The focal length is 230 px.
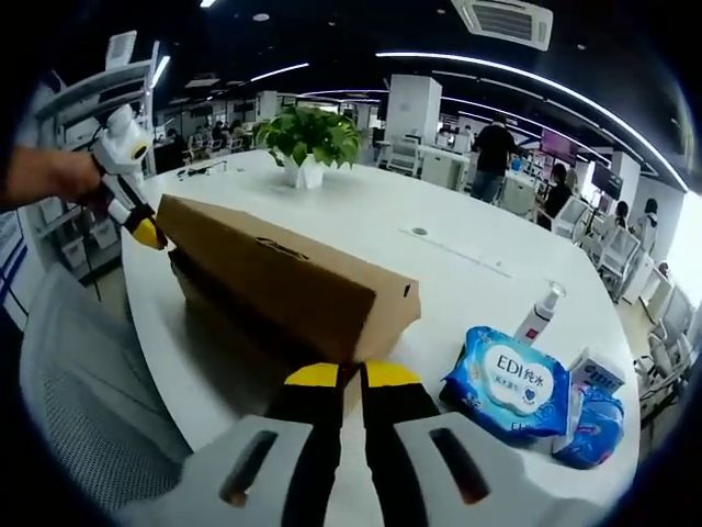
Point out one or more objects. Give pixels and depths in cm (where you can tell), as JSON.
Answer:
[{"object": "grey mesh chair", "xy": [89, 384]}, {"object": "box", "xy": [275, 273], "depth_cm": 12.1}, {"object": "table", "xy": [439, 273], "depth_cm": 41.5}, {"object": "potted plant", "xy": [306, 137], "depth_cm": 64.0}, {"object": "pump bottle", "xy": [538, 313], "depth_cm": 21.6}, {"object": "blue wipes pack", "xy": [510, 384], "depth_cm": 18.2}]

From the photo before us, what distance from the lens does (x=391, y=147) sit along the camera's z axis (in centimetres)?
320.8

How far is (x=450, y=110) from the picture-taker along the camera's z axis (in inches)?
200.10

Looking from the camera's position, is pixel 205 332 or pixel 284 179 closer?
pixel 205 332

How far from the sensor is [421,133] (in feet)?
14.804

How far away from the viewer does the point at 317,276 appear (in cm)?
11.0

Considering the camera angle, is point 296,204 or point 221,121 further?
point 221,121

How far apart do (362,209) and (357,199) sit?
89mm

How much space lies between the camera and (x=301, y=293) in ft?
0.370

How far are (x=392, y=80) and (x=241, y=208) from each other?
5.639 meters

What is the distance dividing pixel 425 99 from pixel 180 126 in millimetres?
6451

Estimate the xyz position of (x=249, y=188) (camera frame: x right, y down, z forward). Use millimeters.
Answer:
(-379, -264, 770)

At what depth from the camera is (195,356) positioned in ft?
0.721

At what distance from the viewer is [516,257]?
506 millimetres

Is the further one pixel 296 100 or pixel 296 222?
pixel 296 100

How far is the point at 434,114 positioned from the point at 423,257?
18.373ft

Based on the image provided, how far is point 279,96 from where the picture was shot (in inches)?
216.76

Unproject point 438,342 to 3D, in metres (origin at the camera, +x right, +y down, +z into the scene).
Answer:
(0.116, 0.111, 0.281)
